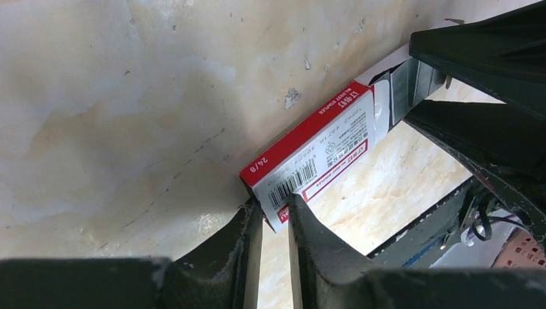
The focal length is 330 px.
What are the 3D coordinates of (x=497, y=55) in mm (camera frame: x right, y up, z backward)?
(90, 40, -132)

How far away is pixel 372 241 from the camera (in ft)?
0.87

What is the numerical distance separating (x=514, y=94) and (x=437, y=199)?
220mm

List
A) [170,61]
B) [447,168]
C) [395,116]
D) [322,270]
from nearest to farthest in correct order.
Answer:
[322,270]
[170,61]
[395,116]
[447,168]

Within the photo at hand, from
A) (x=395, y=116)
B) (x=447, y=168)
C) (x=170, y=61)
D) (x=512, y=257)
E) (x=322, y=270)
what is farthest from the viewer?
(x=512, y=257)

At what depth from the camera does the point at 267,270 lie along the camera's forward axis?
18.7cm

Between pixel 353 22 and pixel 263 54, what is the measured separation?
0.152 ft

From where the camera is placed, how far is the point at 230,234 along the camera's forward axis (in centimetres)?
9.6

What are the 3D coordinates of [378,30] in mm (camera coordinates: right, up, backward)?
(47, 56, -149)

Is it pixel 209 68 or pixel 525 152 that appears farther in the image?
pixel 525 152

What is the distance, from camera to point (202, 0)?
9.5 cm

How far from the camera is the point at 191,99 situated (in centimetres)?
10.7

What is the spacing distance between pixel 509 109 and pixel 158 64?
0.17 metres

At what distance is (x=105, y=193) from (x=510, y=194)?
16.6cm

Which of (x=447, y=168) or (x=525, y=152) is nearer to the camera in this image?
(x=525, y=152)

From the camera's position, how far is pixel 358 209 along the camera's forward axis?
0.22m

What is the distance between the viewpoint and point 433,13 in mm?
170

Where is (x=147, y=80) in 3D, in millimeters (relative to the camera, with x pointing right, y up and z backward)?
(-36, 21, -96)

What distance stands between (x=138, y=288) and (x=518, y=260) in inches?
39.18

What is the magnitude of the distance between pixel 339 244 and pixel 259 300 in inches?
5.00

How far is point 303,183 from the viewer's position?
0.493 ft

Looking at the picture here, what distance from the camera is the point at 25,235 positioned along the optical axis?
9.4 cm
